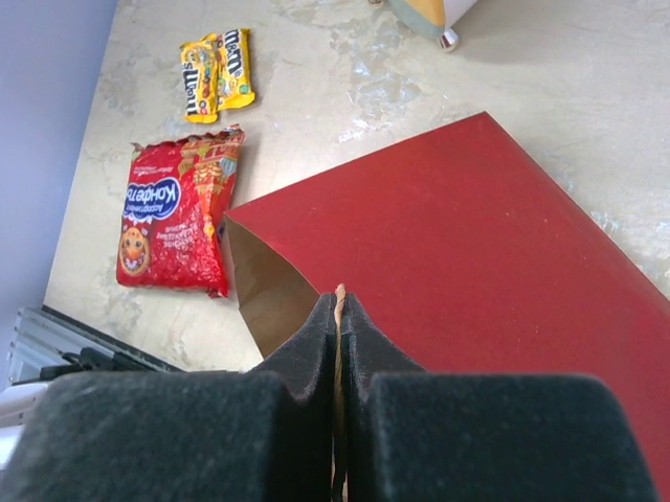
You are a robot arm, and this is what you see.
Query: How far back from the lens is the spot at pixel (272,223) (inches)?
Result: 9.4 inches.
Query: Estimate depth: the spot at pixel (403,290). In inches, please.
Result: 8.5 inches.
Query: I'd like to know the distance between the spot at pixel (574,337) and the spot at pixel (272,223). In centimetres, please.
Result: 18.9 centimetres.
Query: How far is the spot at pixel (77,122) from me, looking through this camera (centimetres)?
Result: 76.0 centimetres.
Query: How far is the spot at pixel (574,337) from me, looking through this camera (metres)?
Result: 0.240 metres.
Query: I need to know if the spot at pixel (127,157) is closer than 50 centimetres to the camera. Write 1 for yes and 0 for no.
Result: 0
